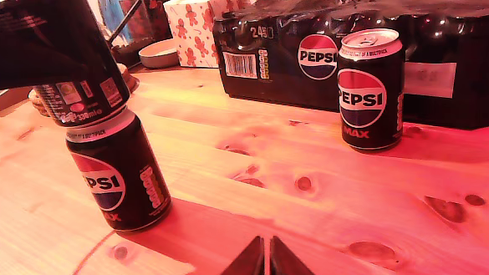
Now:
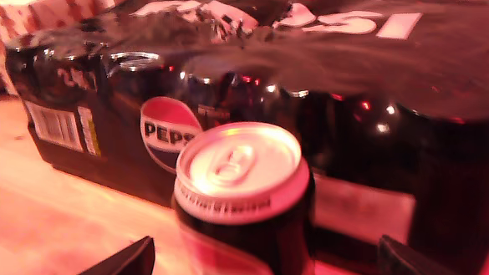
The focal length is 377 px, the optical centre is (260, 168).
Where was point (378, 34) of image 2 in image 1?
out of view
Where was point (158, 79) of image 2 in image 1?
[311, 25]
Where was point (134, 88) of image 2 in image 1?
[297, 31]
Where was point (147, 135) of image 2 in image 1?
[301, 59]
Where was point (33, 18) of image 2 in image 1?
[208, 10]
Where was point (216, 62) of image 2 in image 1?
[344, 11]
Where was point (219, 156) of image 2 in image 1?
[360, 40]
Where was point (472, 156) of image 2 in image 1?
[483, 35]
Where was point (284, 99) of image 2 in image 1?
[386, 23]
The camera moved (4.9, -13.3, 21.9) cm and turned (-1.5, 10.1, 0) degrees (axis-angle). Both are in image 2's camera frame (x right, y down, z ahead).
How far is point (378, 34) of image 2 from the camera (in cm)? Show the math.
Match in image 1: out of view, so can't triangulate
Depth ≈ 26.7 cm
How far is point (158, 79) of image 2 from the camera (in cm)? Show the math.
Match in image 1: (311, 25)
Lens distortion: small
Corrected for the turn = (311, 25) rotated by (1.5, -10.1, 0) degrees = (244, 15)
Parallax in x = 244 − 158 = 86 px
Pixels from centre = 244 − 260 = -16 px
Depth = (focal length × move right − pixels from centre × move ahead) ÷ parallax = (377 × 4.9 − (-16) × 21.9) ÷ 86 = (1847.3 − (-350.4)) ÷ 86 = 2197.7 ÷ 86 = 25.6 cm
